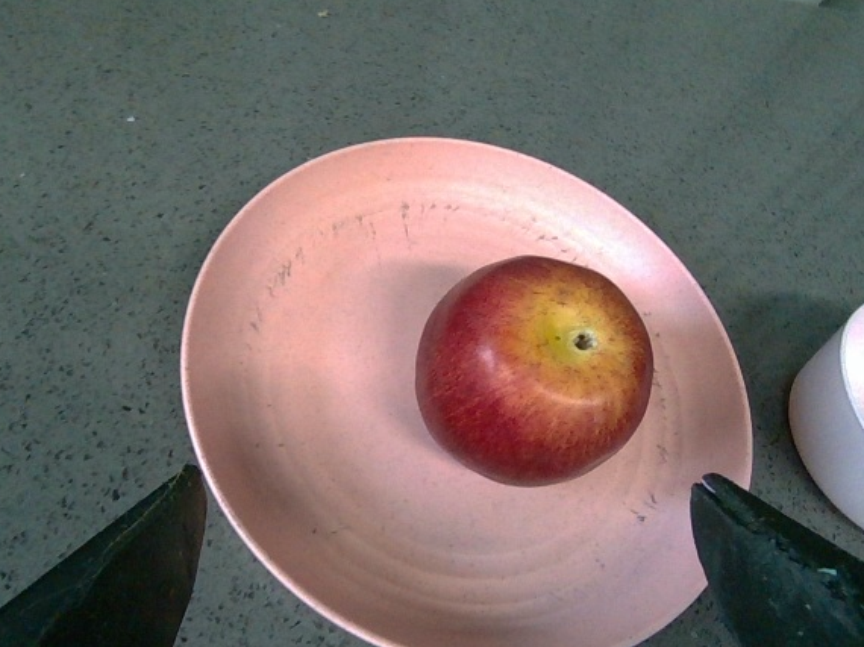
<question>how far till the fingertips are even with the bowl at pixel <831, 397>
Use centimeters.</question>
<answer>Around 13.2cm forward.</answer>
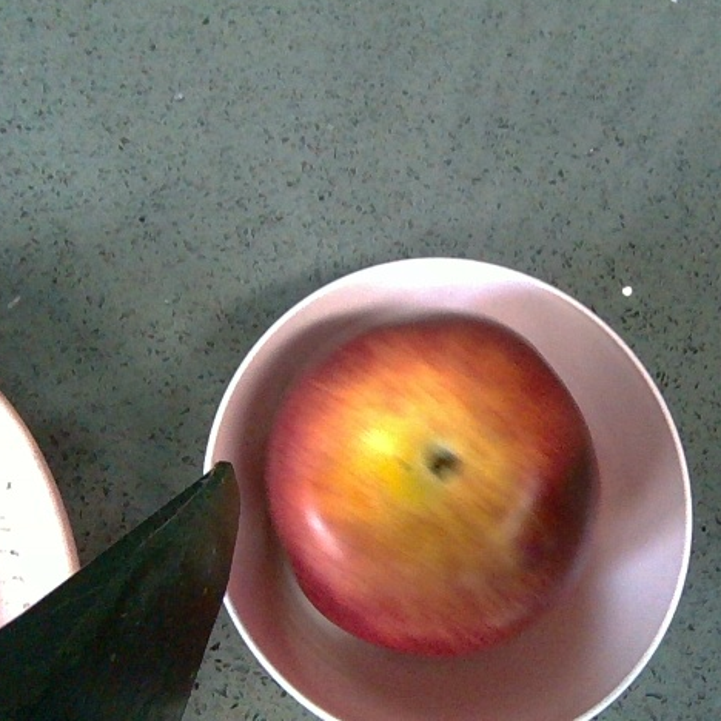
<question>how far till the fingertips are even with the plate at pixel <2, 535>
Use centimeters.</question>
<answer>Around 3.8cm forward.</answer>
